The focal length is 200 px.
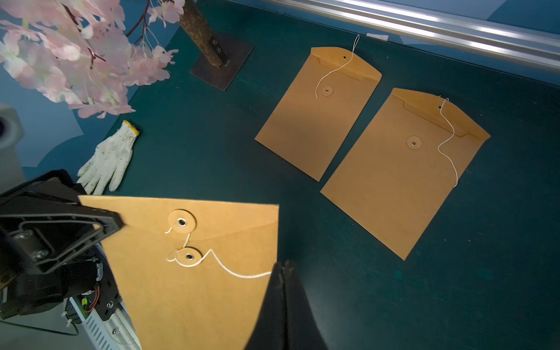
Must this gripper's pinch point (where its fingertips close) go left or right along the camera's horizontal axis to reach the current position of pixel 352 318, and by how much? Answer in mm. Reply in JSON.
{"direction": "right", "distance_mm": 117}

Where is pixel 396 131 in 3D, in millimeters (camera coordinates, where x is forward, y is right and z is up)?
(379, 223, 57)

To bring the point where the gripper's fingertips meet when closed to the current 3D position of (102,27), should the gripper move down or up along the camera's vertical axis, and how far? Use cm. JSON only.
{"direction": "up", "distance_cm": 18.8}

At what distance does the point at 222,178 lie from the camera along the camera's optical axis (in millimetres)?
455

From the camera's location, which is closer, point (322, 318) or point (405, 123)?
point (322, 318)

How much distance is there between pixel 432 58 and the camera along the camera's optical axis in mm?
401

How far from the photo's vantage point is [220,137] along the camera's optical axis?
48.6 centimetres

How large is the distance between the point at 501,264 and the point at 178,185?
2.023ft

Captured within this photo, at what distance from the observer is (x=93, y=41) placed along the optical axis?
0.211 m

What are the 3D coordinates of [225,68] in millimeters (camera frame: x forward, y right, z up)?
(541, -152, 242)

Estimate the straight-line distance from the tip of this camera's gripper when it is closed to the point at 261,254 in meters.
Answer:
0.093

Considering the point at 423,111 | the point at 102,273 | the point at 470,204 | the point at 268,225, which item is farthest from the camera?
the point at 102,273

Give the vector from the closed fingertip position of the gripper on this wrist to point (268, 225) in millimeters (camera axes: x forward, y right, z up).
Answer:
(74, -11, 1)

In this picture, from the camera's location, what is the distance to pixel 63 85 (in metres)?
0.214

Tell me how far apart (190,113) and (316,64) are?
0.349 meters

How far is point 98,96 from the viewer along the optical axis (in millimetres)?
230

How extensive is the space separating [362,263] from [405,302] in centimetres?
7.5

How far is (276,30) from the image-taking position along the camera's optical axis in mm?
532

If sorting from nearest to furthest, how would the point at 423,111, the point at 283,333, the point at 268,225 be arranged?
the point at 283,333 < the point at 268,225 < the point at 423,111

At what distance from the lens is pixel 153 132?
1.810ft

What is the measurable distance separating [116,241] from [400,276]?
0.389 meters

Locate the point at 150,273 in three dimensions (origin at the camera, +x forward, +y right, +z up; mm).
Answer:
(199, -132, -104)

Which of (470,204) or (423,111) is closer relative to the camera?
(470,204)

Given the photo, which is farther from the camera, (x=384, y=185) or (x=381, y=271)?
(x=384, y=185)

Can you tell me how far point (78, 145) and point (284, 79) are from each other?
2.163ft

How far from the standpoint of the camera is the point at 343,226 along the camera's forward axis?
361 millimetres

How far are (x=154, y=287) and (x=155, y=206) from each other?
0.096 meters
